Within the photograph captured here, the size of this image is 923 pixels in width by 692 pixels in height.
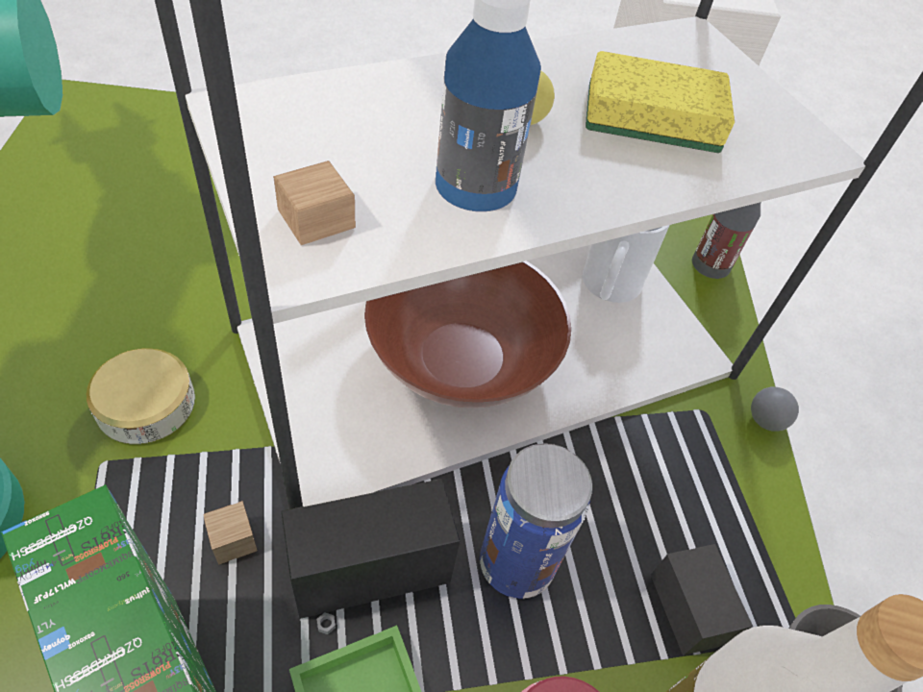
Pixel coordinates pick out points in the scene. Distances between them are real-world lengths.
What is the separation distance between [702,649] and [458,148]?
426 mm

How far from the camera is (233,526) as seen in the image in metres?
0.576

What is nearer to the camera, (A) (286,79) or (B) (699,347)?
(A) (286,79)

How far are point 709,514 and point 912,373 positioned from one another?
122.6cm

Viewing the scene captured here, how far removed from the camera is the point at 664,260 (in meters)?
0.856

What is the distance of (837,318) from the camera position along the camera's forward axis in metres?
1.691

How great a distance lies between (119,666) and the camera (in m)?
0.360

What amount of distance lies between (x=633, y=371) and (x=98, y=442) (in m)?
0.501

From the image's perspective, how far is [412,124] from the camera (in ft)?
1.722

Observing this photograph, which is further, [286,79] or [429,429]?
[429,429]

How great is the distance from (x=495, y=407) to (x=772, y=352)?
1.121 metres

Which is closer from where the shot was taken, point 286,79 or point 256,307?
point 256,307

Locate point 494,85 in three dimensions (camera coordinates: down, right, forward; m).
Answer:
(-0.143, 0.018, 0.404)

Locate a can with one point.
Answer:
(140, 396)

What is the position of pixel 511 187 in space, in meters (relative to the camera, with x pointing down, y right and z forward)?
(-0.101, 0.032, 0.470)

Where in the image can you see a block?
(700,599)

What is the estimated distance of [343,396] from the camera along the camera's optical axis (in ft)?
2.245

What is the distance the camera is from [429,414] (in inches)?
26.81

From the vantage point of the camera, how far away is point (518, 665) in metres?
0.561
